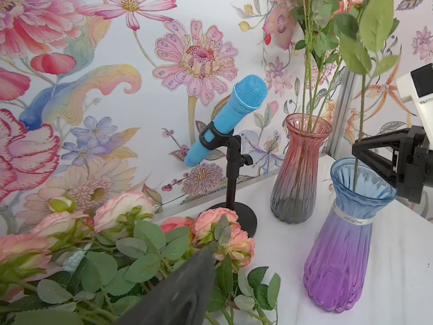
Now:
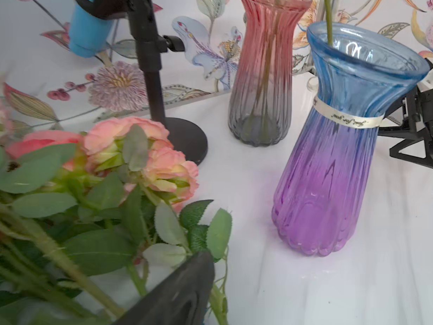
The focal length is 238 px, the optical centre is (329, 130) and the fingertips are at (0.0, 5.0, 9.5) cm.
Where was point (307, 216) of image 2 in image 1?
[328, 282]
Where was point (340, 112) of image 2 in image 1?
[349, 216]
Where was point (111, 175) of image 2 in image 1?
[206, 247]
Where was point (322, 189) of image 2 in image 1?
[338, 263]
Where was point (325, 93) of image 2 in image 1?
[340, 204]
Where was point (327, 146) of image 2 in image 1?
[341, 234]
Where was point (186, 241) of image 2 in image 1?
[253, 294]
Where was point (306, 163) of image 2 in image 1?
[328, 244]
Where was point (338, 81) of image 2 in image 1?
[347, 202]
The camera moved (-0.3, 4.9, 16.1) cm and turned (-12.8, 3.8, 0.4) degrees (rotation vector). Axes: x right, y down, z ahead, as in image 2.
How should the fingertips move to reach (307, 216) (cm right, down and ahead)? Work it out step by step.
In image 1: (328, 282)
Lens distortion: small
Corrected for the turn = (328, 282) rotated by (12.8, -3.8, -0.4) degrees = (314, 216)
Disparity in x = 314 - 307 = 7 px, too small to triangulate
Estimated depth ~ 24.5 cm
Right of the camera ~ -2.3 cm
Down from the camera ~ 8.3 cm
From the fingertips = (right, down, depth) - fingertips = (-2.3, 8.3, 24.5) - (0.0, 5.0, 9.5) = (-2.3, 3.3, 15.0) cm
Between the fingers? no
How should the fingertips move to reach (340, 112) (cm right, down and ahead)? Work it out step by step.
In image 1: (349, 216)
Lens distortion: small, but non-square pixels can throw off triangulation
Estimated depth ~ 18.9 cm
Right of the camera = (x - centre x) * depth / focal length = (340 - 329) * 18.9 / 238 = 0.9 cm
Down from the camera = (y - centre y) * depth / focal length = (112 - 130) * 18.9 / 238 = -1.4 cm
From the fingertips = (right, down, depth) - fingertips = (0.9, -1.4, 18.9) - (0.0, 5.0, 9.5) = (0.9, -6.4, 9.4) cm
Between the fingers? no
